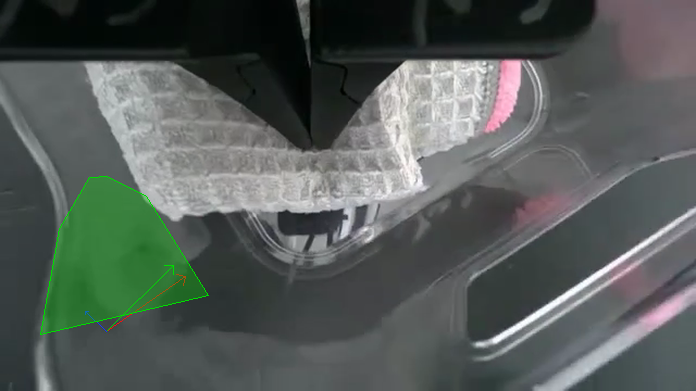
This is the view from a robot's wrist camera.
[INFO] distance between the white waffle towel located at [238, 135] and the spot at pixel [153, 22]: 2.9 inches
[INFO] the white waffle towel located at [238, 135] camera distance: 4.3 inches
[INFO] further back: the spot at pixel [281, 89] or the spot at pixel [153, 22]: the spot at pixel [281, 89]
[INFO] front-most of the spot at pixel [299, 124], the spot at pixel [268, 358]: the spot at pixel [299, 124]
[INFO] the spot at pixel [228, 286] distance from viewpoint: 5.5 inches
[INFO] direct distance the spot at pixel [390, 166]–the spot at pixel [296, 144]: 1.3 inches
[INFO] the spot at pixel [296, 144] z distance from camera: 4.0 inches
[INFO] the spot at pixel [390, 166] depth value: 4.6 inches
